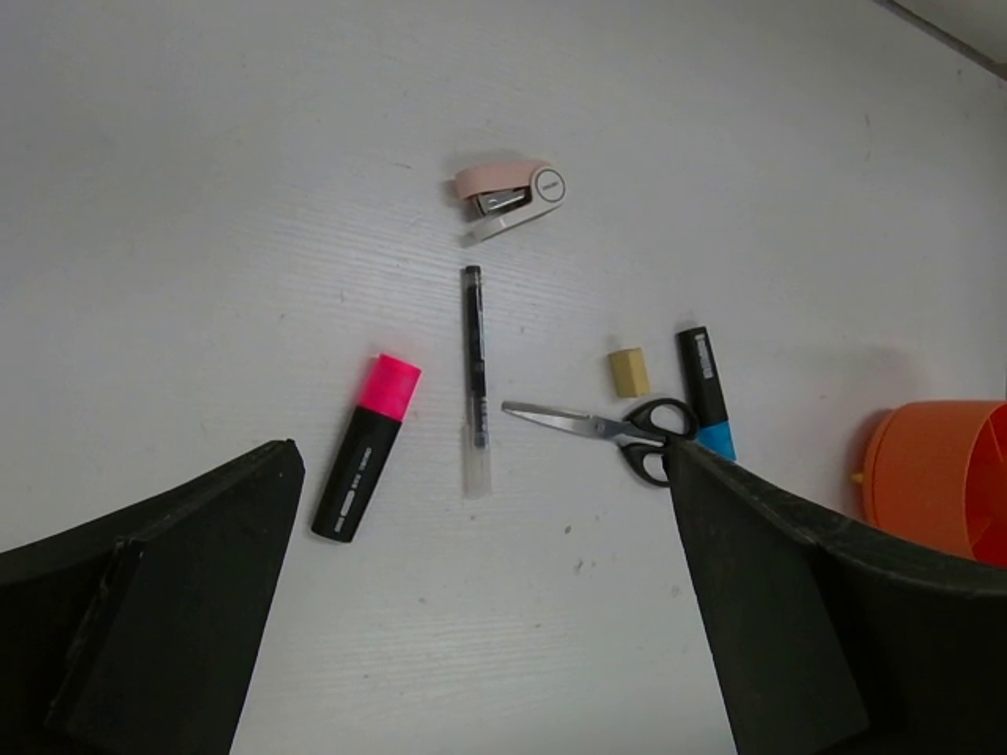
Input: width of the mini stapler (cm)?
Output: 3.8 centimeters
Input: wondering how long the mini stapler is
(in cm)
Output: 5.8 centimeters
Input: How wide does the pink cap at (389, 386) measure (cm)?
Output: 2.5 centimeters
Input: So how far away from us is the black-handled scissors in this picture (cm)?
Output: 43.5 centimeters
